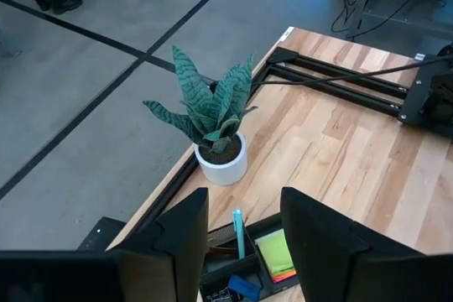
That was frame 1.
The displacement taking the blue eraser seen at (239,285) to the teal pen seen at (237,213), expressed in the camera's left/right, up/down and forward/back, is 0.005 m left, 0.123 m up and 0.041 m back.
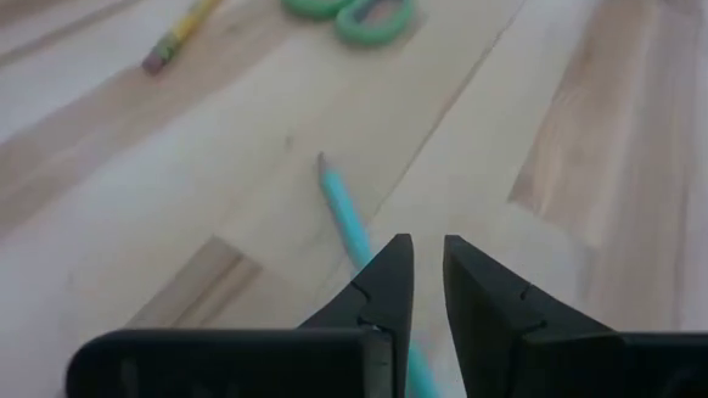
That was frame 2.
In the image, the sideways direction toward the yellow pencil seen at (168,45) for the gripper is left.
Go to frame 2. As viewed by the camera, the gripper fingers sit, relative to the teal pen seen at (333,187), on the right.
